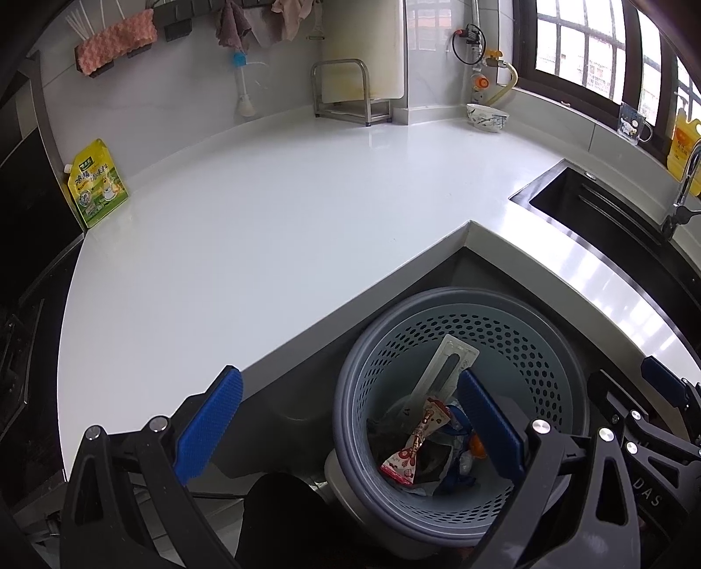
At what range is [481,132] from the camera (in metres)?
0.520

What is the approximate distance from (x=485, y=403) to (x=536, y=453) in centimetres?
3.1

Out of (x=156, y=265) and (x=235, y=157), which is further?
(x=235, y=157)

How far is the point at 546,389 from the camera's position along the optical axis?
0.249 metres

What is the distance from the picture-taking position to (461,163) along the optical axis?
1.215 feet

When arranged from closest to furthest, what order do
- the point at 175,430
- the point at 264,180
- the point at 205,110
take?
the point at 175,430, the point at 264,180, the point at 205,110

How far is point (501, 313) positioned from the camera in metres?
0.280

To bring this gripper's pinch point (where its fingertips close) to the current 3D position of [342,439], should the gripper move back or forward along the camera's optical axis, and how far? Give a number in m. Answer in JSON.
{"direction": "forward", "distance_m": 0.065}

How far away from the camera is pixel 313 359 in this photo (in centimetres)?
24.0

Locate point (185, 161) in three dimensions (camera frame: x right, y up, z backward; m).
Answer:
(-0.393, 0.314, -0.492)

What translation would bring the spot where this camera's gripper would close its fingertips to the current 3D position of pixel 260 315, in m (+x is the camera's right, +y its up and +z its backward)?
(-0.068, 0.018, -0.063)

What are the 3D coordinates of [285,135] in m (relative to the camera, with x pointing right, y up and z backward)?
(-0.149, 0.358, -0.522)

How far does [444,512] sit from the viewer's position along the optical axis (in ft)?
0.669

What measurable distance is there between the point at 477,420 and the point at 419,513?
0.190 metres

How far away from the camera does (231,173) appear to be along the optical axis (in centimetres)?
39.4

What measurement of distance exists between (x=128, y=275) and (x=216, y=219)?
0.134 metres

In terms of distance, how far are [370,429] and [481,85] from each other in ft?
2.778

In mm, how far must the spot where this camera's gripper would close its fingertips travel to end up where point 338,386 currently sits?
107

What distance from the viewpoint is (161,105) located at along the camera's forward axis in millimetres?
372

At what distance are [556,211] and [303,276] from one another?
64.4 cm

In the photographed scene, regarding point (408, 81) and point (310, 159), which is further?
point (408, 81)

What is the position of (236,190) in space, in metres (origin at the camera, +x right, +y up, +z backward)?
(-0.164, 0.148, -0.341)

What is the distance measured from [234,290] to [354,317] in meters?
0.104

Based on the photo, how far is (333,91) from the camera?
0.538 metres

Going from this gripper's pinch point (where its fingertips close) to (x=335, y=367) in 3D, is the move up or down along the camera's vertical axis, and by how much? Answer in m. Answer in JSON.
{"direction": "down", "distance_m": 0.042}

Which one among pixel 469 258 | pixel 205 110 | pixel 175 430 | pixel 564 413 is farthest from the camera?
pixel 205 110

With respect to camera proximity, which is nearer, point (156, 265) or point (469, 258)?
point (156, 265)
